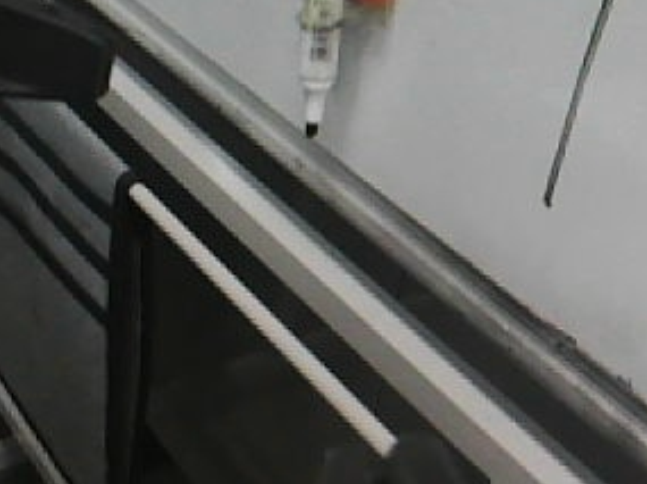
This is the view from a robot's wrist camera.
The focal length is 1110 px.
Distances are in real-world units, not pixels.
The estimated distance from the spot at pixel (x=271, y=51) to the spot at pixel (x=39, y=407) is 46.9 cm.
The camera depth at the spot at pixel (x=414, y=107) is 39.2 cm.
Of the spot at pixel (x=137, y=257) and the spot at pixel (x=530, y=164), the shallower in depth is the spot at pixel (x=530, y=164).
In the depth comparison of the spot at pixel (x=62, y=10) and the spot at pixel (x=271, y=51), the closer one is the spot at pixel (x=62, y=10).
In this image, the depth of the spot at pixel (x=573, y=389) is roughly 35.3 cm.
